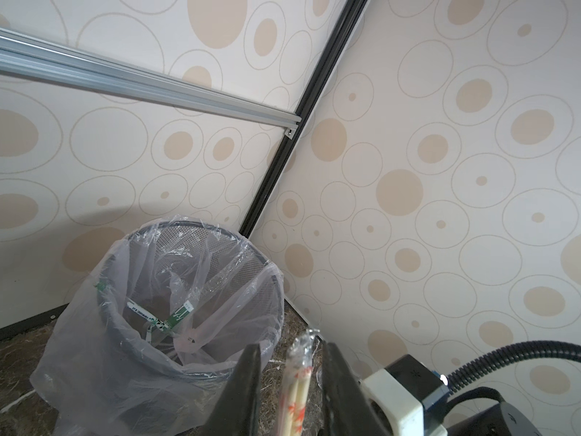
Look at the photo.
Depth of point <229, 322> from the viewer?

About 41 cm

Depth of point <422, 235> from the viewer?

About 58 cm

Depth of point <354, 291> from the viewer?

About 70 cm

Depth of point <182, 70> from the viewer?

About 38 cm

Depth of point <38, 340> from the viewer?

About 41 cm

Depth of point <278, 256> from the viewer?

About 82 cm

